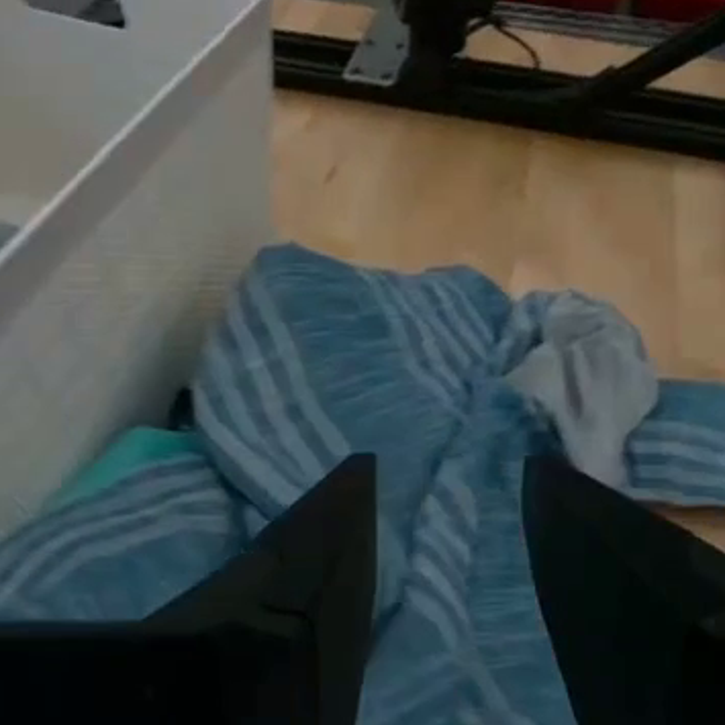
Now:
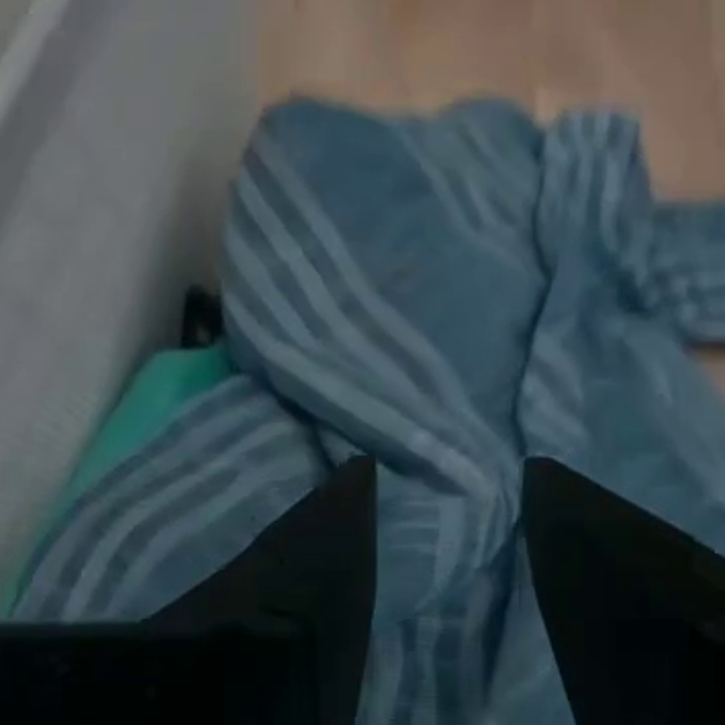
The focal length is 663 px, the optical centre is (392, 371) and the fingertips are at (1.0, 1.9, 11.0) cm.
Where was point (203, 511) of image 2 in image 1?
[121, 540]
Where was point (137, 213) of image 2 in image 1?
[140, 315]
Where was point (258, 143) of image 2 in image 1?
[247, 275]
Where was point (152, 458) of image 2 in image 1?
[98, 501]
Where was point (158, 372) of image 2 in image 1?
[129, 441]
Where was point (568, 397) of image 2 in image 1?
[461, 520]
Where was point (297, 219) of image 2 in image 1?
[265, 336]
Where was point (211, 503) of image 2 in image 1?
[128, 536]
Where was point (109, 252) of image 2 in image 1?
[108, 339]
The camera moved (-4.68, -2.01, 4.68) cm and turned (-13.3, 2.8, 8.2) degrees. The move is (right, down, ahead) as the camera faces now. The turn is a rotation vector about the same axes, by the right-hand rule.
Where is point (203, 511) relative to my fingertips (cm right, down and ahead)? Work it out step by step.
Same point in image 1: (121, 540)
Lens distortion: small
Corrected for the turn = (121, 540) rotated by (13.3, -2.8, -8.2) degrees = (109, 423)
Parallax in x = 109 - 203 = -94 px
Pixels from centre = 109 - 392 = -283 px
Depth = (focal length * move right - pixels from centre * move ahead) / parallax = (663 * (-4.68) - (-283) * 4.68) / (-94) = (-3102.84 - (-1324.44)) / (-94) = -1778.4 / (-94) = 18.9 cm
Right of the camera = (x - centre x) * depth / focal length = (203 - 392) * 18.9 / 663 = -5.4 cm
Down from the camera = (y - centre y) * depth / focal length = (511 - 371) * 18.9 / 663 = 4.0 cm
From the fingertips = (right, down, depth) - fingertips = (-5.4, 4.0, 18.9) - (1.0, 1.9, 11.0) = (-6.4, 2.1, 7.9) cm
Between the fingers? no
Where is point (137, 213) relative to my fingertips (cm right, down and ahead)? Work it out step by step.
Same point in image 1: (140, 315)
Lens distortion: small
Corrected for the turn = (140, 315) rotated by (13.3, -2.8, -8.2) degrees = (73, 194)
Parallax in x = 73 - 137 = -64 px
Pixels from centre = 73 - 392 = -319 px
Depth = (focal length * move right - pixels from centre * move ahead) / parallax = (663 * (-4.68) - (-319) * 4.68) / (-64) = (-3102.84 - (-1492.92)) / (-64) = -1609.92 / (-64) = 25.2 cm
Right of the camera = (x - centre x) * depth / focal length = (137 - 392) * 25.2 / 663 = -9.7 cm
Down from the camera = (y - centre y) * depth / focal length = (213 - 371) * 25.2 / 663 = -6.0 cm
From the fingertips = (right, down, depth) - fingertips = (-9.7, -6.0, 25.2) - (1.0, 1.9, 11.0) = (-10.7, -7.9, 14.2) cm
Between the fingers? no
